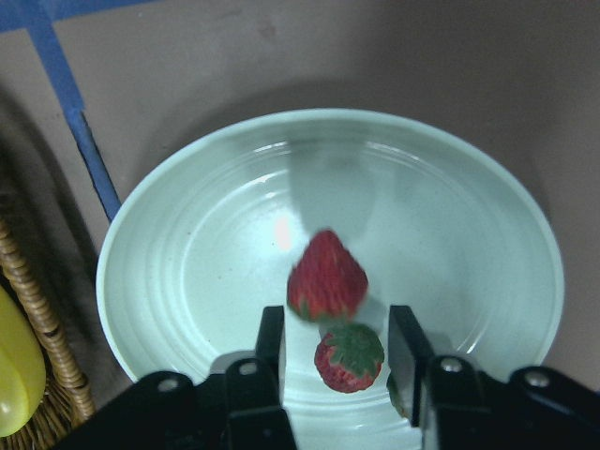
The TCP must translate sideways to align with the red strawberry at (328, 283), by 0.4 centimetres to the left.
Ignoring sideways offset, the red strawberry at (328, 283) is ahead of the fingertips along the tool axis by 1.4 centimetres.
